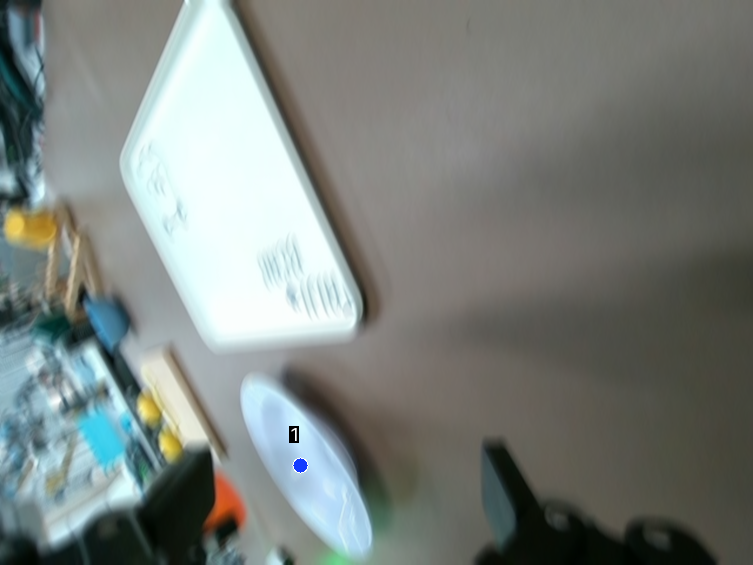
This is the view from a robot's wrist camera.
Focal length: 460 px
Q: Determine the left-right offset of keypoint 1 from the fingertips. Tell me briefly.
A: 0.083 m to the left or so.
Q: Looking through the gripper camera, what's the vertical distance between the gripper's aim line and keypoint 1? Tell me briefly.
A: Looks like 0.207 m down.
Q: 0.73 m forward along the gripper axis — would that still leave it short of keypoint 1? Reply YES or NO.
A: NO.
